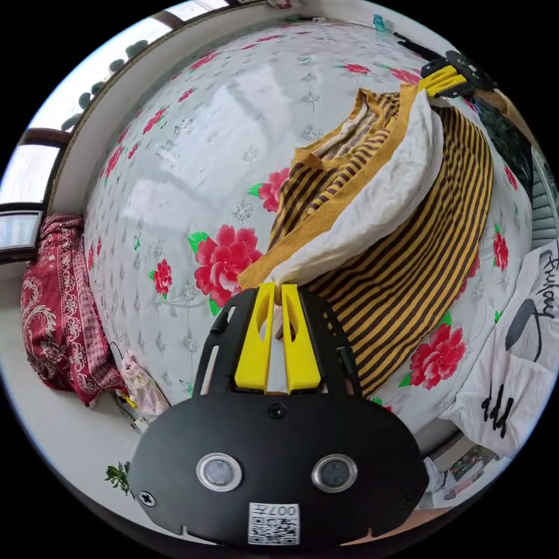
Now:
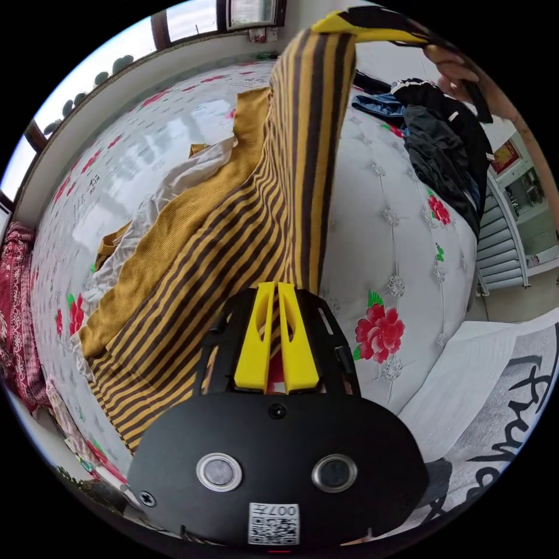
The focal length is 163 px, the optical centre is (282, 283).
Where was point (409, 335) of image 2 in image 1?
[510, 259]
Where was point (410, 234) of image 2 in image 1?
out of view
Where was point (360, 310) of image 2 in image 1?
[493, 235]
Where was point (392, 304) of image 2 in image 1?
[503, 236]
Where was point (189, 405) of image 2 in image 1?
on the gripper
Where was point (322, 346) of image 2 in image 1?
on the gripper
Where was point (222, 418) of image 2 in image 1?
on the gripper
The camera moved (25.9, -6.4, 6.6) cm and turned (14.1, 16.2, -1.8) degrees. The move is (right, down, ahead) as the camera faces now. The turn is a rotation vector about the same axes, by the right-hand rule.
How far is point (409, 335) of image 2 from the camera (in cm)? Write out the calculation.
Same point in image 1: (510, 259)
Lens distortion: too large to triangulate
Depth by eye ~ 18.5 cm
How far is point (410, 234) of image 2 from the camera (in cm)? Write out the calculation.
Same point in image 1: out of view, so can't triangulate
Depth by eye ~ 21.5 cm
